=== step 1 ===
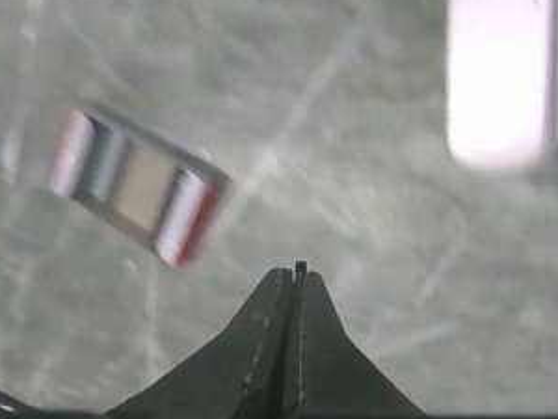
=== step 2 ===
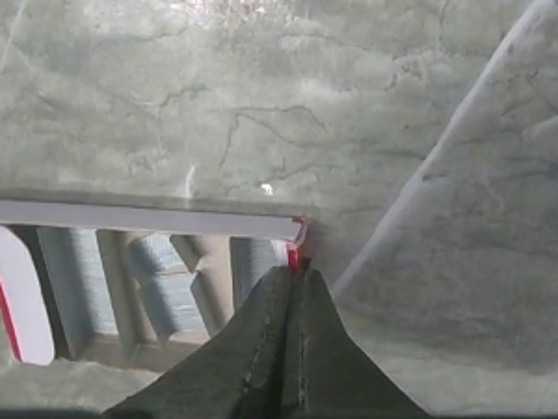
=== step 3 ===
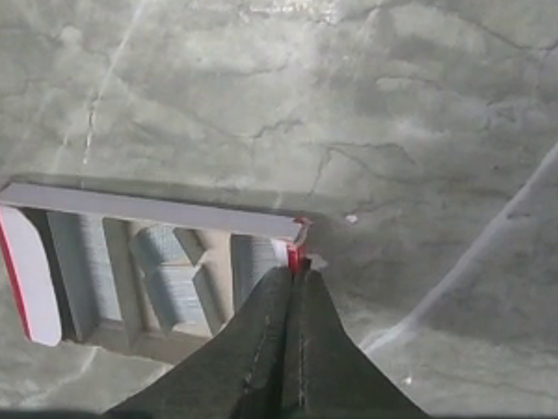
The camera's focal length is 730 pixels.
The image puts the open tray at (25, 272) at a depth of 16.3cm.
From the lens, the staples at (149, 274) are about 16.1cm away.
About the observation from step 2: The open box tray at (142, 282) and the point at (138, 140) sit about 3.3cm from each other.
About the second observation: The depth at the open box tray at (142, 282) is 16.0cm.
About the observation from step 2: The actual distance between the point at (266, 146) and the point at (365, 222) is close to 2.5cm.
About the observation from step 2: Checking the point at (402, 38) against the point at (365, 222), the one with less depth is the point at (402, 38).
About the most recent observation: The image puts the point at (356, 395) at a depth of 8.3cm.
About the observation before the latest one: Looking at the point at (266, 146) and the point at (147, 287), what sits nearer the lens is the point at (266, 146).
